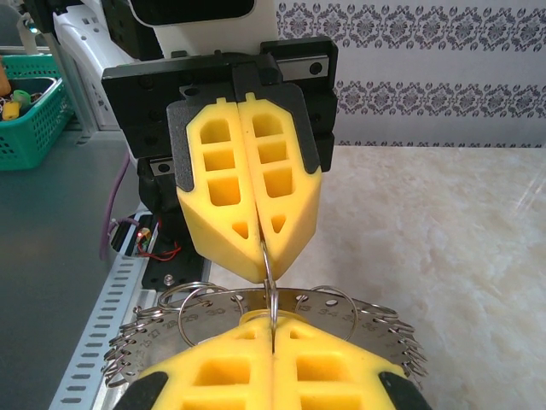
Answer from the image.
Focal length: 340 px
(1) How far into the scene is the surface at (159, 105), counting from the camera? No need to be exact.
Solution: 0.14m
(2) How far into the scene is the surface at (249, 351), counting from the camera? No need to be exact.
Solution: 0.07m
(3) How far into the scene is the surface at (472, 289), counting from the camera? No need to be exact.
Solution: 0.42m
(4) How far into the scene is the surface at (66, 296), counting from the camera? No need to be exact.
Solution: 0.40m
